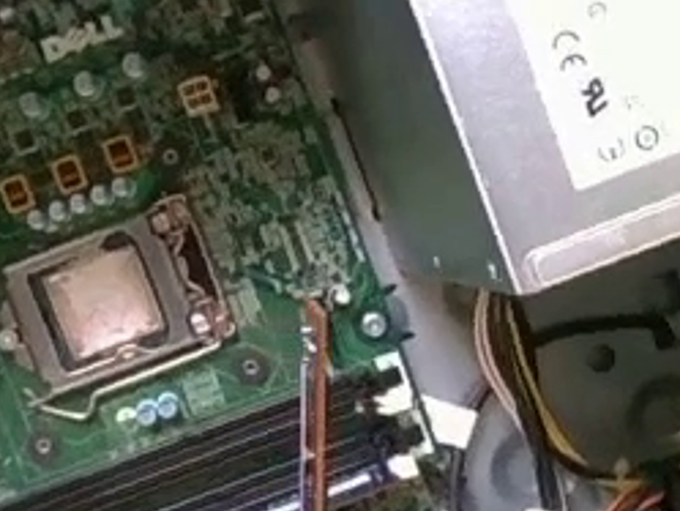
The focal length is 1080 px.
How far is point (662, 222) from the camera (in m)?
0.218
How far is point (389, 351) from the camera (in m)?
0.364
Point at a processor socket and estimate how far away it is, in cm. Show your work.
Location: (124, 296)
Edge pixels: (23, 336), (209, 265)
Size in the image = sqrt((209 - 23)^2 + (336 - 265)^2) = 199 px
Actual size ≈ 6.6 cm
Depth = focal length * actual size / size in the image = 1080 * 6.6 / 199 = 35.8 cm
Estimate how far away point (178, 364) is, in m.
0.362
